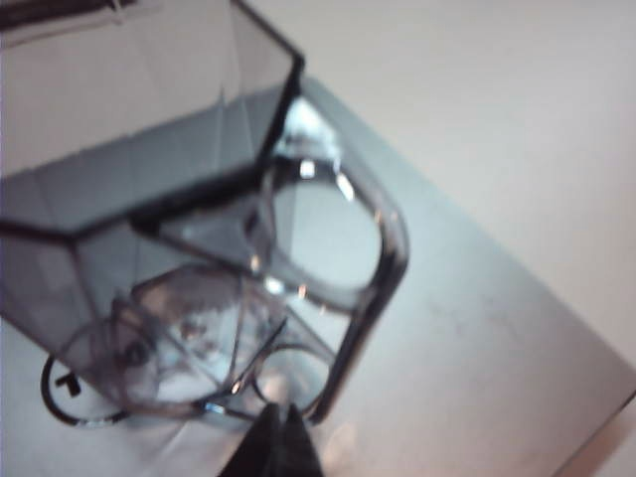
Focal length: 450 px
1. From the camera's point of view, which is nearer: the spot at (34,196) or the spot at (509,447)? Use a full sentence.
Between the spot at (34,196) and the spot at (509,447), the one that comes first in depth is the spot at (509,447).
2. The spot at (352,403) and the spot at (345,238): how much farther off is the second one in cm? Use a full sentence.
How much farther the spot at (345,238) is than the spot at (352,403) from the camera: 4.3 centimeters.
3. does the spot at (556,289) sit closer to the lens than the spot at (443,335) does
No
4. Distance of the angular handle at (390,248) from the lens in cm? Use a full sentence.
The camera sees the angular handle at (390,248) at a depth of 19.8 centimeters.
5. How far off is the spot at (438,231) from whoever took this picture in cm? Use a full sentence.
As far as I can tell, the spot at (438,231) is 20.5 centimeters from the camera.
